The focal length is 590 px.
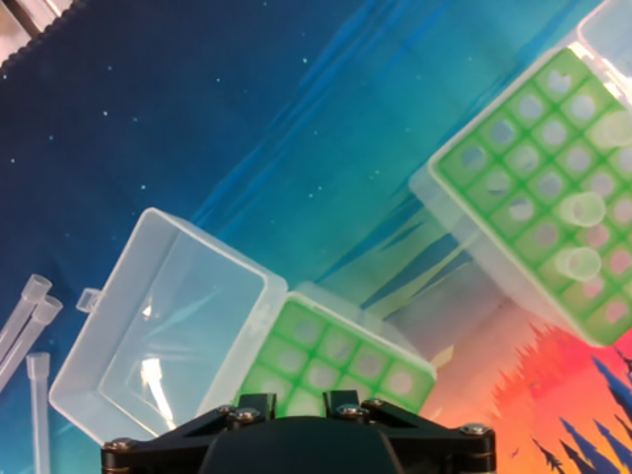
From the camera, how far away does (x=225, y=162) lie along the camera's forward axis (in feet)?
1.403

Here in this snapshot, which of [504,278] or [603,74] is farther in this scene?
[504,278]

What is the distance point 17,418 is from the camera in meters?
0.434

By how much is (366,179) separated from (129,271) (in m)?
0.176

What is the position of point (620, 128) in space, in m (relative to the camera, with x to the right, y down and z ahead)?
(0.140, -0.050, 0.279)

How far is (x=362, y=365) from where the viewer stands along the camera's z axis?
0.967ft

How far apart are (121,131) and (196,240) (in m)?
0.097

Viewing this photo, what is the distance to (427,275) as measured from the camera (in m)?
0.425

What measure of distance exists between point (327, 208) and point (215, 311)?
0.359 ft

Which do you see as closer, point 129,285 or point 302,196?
point 129,285

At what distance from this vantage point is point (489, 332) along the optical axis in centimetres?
42.3

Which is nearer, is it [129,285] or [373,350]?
[373,350]

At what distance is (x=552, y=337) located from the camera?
422mm

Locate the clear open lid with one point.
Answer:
[161,329]

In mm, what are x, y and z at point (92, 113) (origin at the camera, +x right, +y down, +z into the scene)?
(-161, -89, 430)

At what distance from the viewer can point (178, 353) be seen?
0.427 metres

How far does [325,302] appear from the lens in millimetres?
427

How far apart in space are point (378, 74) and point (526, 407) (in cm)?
25.7
